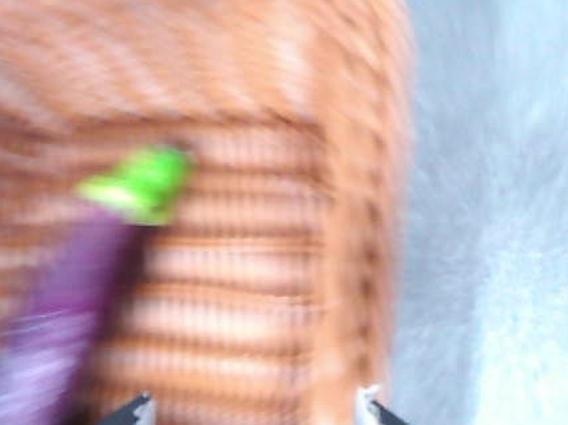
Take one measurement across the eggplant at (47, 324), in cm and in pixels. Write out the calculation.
Physical size ≈ 3.1 cm
Opposite edges: (20, 310), (93, 348)
Size in the image = √((93 - 20)² + (348 - 310)²) = 82 px
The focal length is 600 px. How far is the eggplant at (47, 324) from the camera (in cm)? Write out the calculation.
Distance from the camera = focal length × physical size / size in the image = 600 × 3.1 / 82 = 22.7 cm
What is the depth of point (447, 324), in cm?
21.5
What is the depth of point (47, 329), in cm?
21.1
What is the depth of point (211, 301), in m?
0.241
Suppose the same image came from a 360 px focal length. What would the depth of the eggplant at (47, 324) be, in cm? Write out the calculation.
Distance from the camera = focal length × physical size / size in the image = 360 × 3.1 / 82 = 13.6 cm
